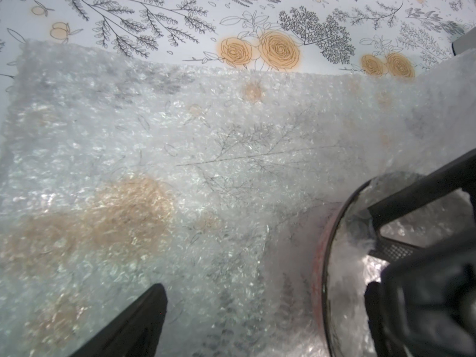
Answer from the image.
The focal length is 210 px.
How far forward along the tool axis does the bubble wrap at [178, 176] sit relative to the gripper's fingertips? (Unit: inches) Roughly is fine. 2
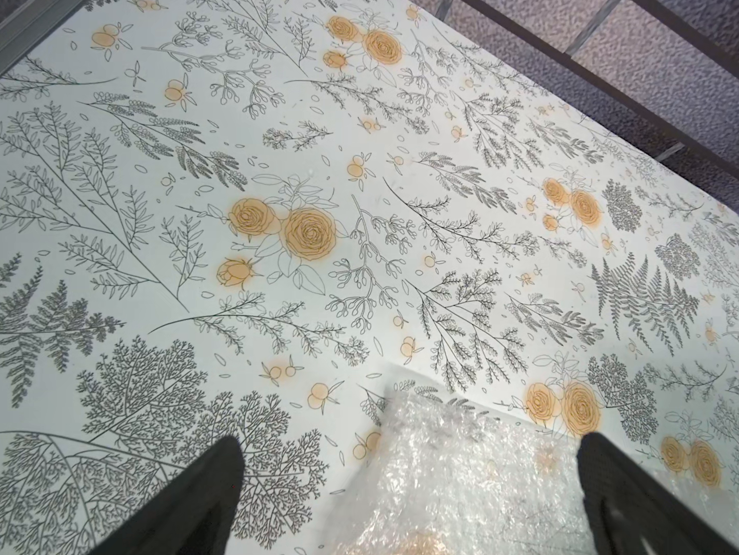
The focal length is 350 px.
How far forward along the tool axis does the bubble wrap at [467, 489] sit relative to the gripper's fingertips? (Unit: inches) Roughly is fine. 3
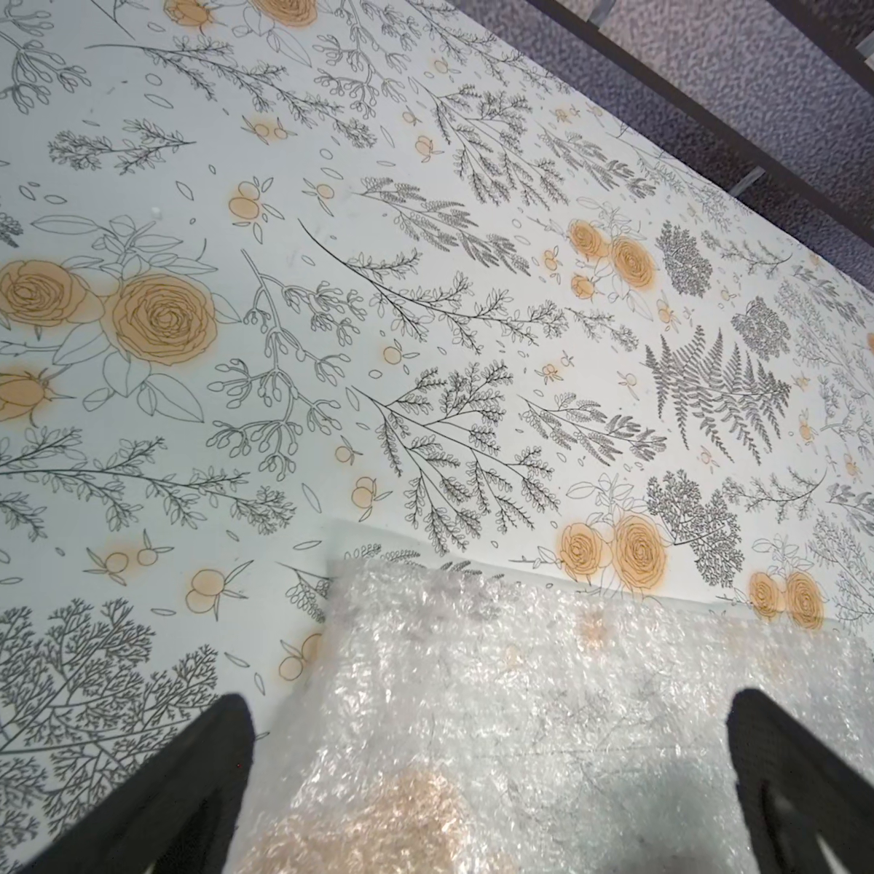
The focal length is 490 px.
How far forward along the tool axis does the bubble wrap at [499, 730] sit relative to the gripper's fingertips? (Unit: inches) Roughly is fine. 3
